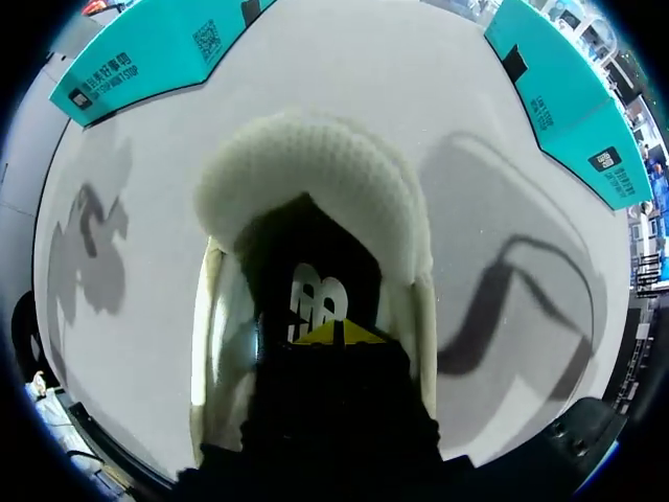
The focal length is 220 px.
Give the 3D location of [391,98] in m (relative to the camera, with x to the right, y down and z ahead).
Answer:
(0.049, -0.128, 0.166)

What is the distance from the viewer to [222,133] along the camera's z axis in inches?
6.13

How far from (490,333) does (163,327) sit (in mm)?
271

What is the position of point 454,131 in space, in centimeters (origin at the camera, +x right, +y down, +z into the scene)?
(10.7, -10.0, 16.3)

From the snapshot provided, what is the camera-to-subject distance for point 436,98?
168 millimetres

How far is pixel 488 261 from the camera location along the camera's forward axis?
0.15 meters

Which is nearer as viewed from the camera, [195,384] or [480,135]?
[195,384]

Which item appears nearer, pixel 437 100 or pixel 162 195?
pixel 162 195

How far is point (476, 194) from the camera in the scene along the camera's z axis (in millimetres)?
155

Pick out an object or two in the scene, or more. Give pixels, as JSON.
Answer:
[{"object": "white padded collar", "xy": [313, 163]}, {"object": "black insole", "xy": [304, 246]}]

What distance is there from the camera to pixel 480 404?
0.426 ft

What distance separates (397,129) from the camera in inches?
6.32

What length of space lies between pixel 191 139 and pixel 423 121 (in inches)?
8.21

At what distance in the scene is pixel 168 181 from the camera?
14.9 cm

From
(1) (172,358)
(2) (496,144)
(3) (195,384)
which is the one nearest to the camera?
(3) (195,384)

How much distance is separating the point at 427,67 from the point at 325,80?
12.0cm

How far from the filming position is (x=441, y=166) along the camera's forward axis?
157 mm

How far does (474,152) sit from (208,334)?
0.736ft
